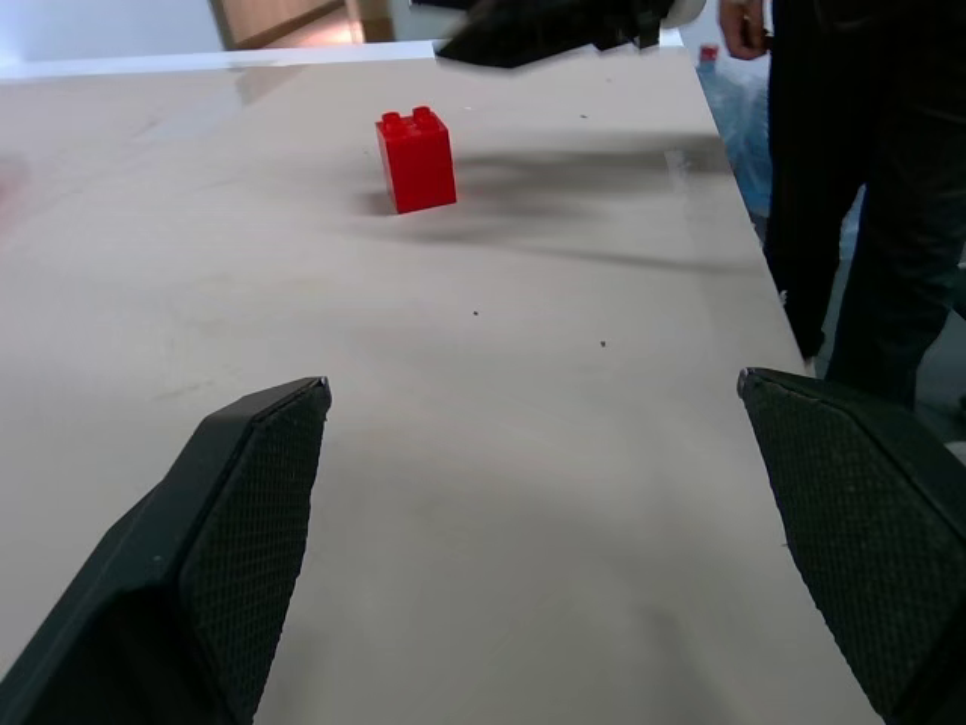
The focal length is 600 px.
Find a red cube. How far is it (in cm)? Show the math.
Pixel: (414, 142)
Edges: (409, 116), (426, 207)
Size in the image = √((426 − 409)² + (207 − 116)²) = 93 px
Real size ≈ 4.3 cm
Depth = focal length × real size ÷ size in the image = 600 × 4.3 ÷ 93 = 27.7 cm
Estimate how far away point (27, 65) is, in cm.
77.1
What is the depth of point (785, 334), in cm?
20.2
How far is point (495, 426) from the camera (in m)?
0.176
